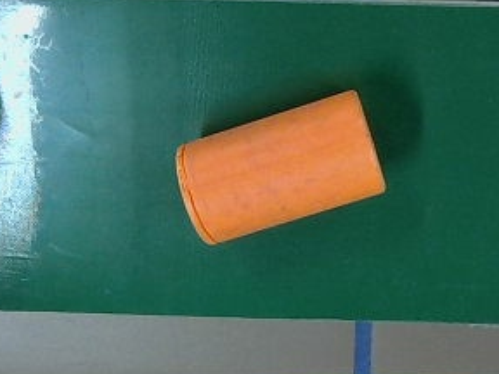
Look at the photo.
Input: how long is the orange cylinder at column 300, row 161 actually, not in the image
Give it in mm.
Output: approximately 82 mm
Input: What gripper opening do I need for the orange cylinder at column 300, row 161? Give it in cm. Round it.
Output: approximately 4 cm
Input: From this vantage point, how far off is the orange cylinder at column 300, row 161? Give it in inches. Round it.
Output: approximately 13 in
